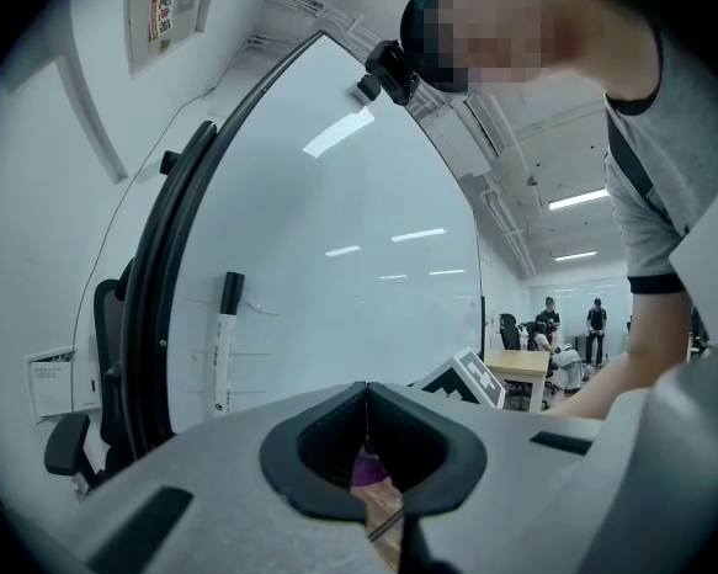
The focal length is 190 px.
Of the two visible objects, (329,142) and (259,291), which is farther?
(329,142)

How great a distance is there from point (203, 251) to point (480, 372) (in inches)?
11.70

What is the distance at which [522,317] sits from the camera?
13.982ft

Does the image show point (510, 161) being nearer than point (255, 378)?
No

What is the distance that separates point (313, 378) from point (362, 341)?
95 mm

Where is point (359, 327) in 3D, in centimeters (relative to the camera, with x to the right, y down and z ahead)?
(0.0, 6.1, 27.6)

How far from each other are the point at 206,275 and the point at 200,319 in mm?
41

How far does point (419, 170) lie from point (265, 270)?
541 millimetres

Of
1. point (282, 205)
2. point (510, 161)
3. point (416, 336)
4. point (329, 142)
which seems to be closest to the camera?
point (282, 205)

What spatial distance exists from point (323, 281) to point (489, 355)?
1.63m

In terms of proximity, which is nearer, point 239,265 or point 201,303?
point 201,303

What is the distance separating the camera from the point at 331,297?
246 mm

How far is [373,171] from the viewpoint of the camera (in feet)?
1.10

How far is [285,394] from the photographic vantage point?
0.606ft

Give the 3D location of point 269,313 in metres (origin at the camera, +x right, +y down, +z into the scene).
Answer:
(-0.096, 0.028, 0.186)

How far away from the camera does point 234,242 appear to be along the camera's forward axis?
0.541 feet

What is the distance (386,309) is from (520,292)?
6.10 metres

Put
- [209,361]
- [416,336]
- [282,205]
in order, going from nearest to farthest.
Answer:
[209,361], [282,205], [416,336]

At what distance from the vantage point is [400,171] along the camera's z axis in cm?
41.7

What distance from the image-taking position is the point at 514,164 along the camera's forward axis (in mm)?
2299

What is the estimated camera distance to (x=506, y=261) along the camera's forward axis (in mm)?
3748

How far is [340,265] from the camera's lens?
10.29 inches

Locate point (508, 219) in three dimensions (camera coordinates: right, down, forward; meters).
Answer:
(2.558, -1.182, 2.597)
